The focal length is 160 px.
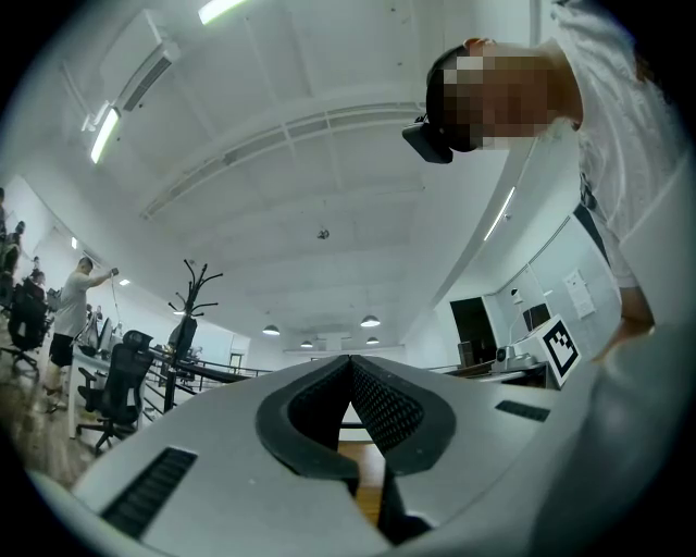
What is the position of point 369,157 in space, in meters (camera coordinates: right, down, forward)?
(0.383, -2.098, 2.476)

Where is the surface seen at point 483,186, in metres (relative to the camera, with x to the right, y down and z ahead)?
(1.497, -1.003, 1.362)

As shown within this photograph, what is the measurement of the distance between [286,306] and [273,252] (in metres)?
3.316

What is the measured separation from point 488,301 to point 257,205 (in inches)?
257.12

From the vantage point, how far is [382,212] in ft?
11.579

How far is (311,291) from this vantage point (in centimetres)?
616.8

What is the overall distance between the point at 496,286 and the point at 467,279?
1036 mm

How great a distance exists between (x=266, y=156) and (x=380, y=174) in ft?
6.798

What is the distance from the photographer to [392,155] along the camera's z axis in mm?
2428

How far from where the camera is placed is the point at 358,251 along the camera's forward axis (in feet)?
14.902

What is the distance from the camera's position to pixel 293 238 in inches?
161.30

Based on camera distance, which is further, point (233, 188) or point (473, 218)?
point (233, 188)

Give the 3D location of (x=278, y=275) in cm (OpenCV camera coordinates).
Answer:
(-231.2, -5.9, 533.2)

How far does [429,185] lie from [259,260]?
483.0 cm

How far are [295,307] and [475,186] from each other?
7.268 metres

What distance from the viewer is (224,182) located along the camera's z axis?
8.401 ft

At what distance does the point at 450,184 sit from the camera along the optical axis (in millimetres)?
2003

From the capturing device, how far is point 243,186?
2.735 metres

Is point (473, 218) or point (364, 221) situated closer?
point (473, 218)

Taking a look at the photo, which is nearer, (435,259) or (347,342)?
(435,259)

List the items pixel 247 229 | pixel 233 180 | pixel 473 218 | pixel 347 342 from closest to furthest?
1. pixel 473 218
2. pixel 233 180
3. pixel 247 229
4. pixel 347 342

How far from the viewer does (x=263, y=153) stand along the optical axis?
2260 millimetres

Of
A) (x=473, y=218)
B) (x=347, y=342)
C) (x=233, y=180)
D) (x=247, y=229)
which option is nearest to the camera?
(x=473, y=218)
